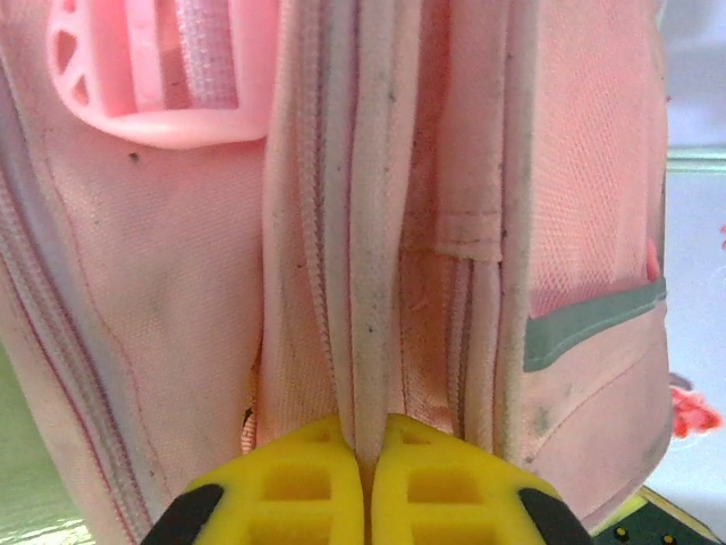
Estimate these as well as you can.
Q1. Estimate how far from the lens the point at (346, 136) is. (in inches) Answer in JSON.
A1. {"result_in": 2.7}

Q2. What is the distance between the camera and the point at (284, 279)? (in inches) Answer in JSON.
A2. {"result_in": 3.4}

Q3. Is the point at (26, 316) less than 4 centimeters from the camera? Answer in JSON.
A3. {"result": false}

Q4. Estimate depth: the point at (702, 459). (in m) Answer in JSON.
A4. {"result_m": 0.603}

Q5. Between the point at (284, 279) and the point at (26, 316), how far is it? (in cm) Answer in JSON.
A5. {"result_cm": 5.1}

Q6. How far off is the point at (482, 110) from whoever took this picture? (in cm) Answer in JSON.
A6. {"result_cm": 7.9}

